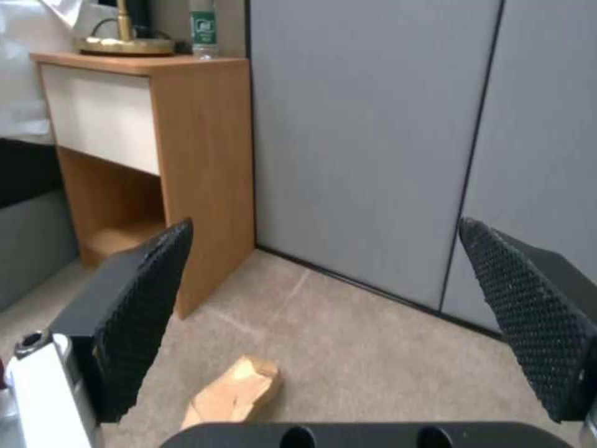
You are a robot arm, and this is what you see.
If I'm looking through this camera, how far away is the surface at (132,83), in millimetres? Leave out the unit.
581
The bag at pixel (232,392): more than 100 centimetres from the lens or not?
No.
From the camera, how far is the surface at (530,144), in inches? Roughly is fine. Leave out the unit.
23
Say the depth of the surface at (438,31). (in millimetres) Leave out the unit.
595
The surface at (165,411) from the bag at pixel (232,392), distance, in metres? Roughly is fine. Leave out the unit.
0.14
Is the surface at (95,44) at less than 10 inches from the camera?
No.
